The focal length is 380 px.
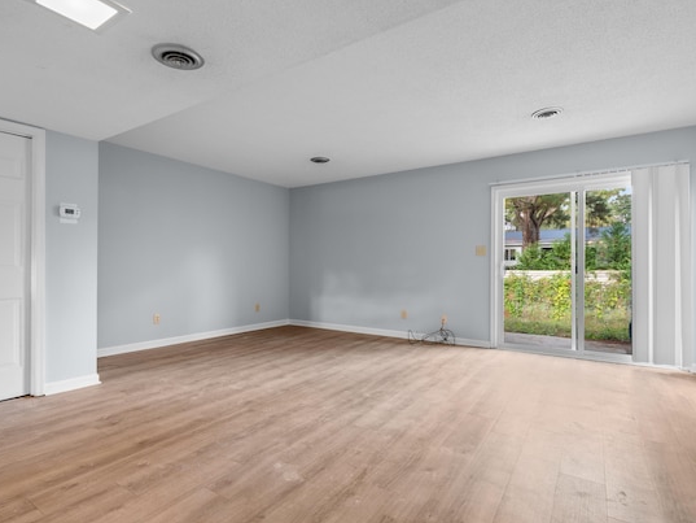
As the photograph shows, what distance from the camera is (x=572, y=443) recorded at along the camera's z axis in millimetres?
2489

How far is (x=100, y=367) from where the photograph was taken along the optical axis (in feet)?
13.4

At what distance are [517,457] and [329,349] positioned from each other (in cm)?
314

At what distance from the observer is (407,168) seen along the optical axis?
589 centimetres

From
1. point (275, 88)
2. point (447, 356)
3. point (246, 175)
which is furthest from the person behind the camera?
point (246, 175)

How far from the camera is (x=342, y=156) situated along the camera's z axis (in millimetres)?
5243

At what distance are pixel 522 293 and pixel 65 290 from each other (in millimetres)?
5381

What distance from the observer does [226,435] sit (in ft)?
8.26

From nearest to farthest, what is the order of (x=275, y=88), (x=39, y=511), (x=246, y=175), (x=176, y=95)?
1. (x=39, y=511)
2. (x=176, y=95)
3. (x=275, y=88)
4. (x=246, y=175)

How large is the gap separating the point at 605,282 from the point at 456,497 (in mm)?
3973

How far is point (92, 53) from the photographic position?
2155mm

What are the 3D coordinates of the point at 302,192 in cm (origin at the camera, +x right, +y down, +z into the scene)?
(-89, -133, 727)

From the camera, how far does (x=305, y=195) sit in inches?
284

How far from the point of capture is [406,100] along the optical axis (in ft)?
11.3

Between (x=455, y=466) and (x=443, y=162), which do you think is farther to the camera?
(x=443, y=162)

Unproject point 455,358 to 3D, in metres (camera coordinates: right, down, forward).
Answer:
(1.32, 1.20, 4.71)

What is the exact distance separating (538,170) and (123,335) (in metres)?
5.84

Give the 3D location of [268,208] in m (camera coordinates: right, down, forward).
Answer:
(-1.49, -0.99, 6.99)

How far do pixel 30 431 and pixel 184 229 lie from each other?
3.44m

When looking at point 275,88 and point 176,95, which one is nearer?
point 176,95

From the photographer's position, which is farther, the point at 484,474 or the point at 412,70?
the point at 412,70

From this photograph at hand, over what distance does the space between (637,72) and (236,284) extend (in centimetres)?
562

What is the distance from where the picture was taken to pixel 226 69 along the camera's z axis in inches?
92.8
